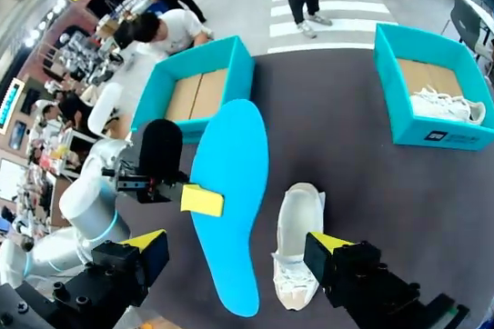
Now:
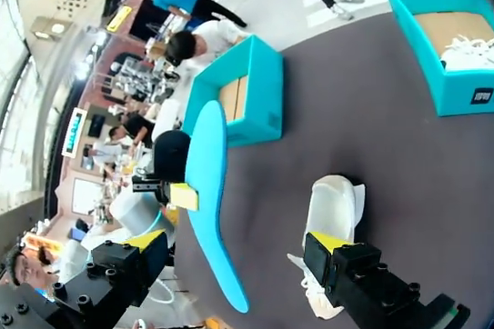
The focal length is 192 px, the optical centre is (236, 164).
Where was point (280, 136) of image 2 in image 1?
hidden
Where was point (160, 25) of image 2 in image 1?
[118, 4]
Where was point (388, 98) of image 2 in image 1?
[353, 122]
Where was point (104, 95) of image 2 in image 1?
[44, 68]
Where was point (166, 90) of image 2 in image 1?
[105, 72]
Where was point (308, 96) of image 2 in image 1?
[277, 106]
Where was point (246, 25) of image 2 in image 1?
[205, 21]
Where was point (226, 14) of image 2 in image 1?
[191, 6]
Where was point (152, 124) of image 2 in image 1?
[89, 108]
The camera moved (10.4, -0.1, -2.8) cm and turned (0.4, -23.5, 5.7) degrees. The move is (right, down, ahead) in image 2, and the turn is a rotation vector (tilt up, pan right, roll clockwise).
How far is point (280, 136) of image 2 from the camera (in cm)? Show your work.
In image 1: hidden, so can't triangulate
Estimated depth: about 51.4 cm
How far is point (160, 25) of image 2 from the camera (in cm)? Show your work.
In image 1: (118, 4)
Lens distortion: too large to triangulate
Estimated depth: about 460.2 cm
